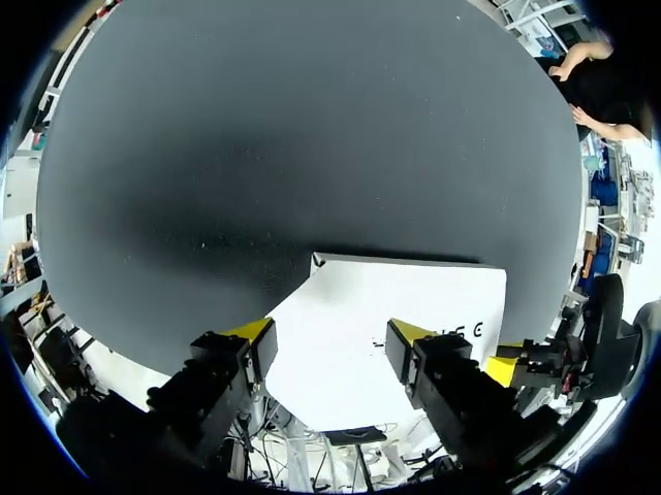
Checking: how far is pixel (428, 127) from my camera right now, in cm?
17.4

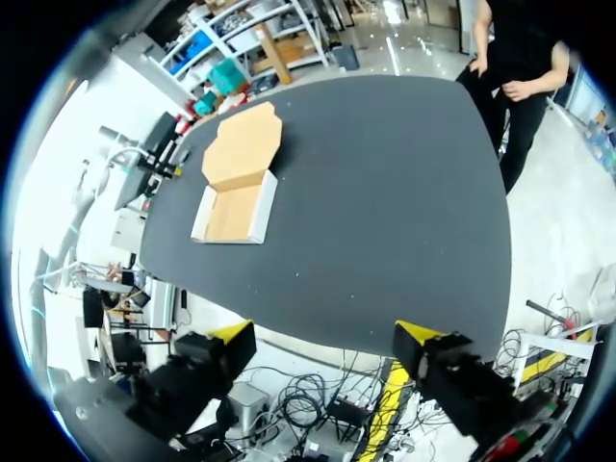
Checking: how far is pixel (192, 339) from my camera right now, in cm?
6.1

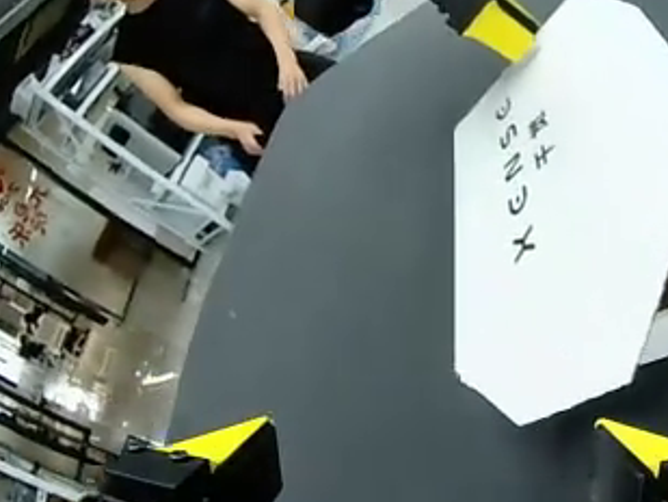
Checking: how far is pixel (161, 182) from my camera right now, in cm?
294.3

